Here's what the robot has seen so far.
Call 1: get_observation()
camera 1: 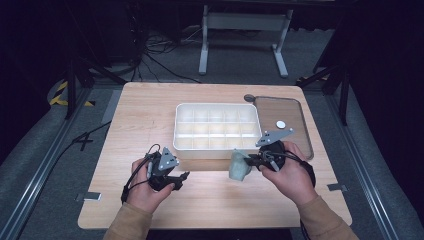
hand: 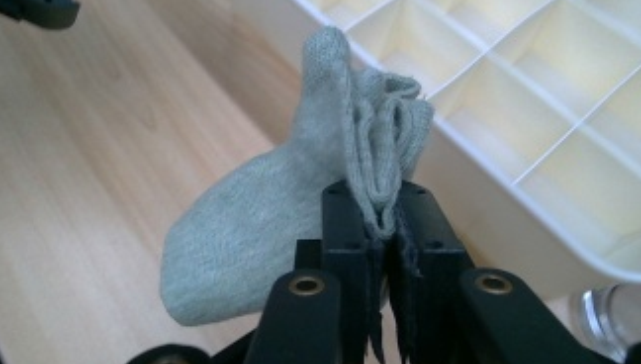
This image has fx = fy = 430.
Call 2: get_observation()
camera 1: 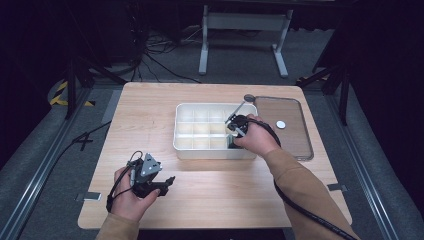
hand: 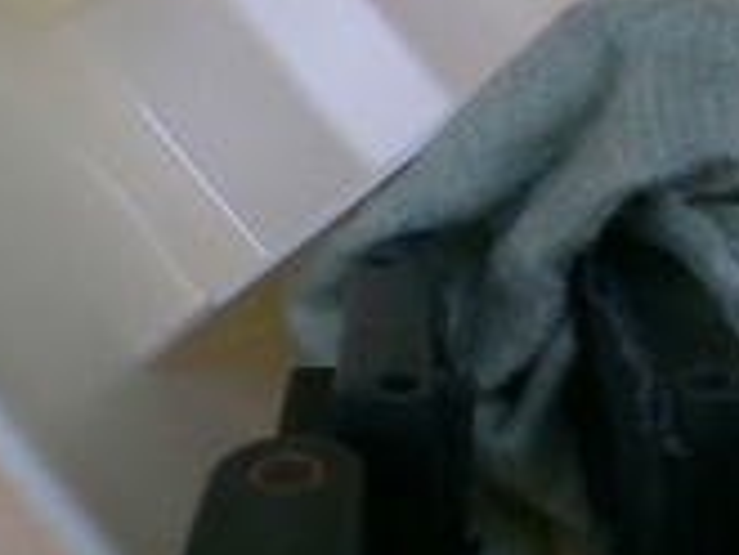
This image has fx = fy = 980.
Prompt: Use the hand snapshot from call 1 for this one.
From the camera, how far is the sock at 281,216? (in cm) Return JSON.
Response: {"value_cm": 9.9}

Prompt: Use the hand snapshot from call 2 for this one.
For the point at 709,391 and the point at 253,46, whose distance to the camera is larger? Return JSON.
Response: {"value": "point at 253,46"}

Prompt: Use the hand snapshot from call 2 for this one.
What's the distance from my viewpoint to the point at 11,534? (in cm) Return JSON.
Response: {"value_cm": 16.2}

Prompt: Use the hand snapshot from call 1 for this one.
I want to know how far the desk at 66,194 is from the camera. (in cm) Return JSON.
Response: {"value_cm": 25.0}

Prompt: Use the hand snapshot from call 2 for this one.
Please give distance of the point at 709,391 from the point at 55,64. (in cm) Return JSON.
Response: {"value_cm": 11.8}

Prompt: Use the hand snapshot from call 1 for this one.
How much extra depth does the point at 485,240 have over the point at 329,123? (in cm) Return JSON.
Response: {"value_cm": 11.0}

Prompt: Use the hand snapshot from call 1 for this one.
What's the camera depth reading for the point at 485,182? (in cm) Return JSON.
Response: {"value_cm": 16.7}

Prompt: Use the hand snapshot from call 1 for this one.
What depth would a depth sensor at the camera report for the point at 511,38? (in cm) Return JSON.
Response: {"value_cm": 23.2}

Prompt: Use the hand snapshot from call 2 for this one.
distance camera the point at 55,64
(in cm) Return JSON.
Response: {"value_cm": 15.3}

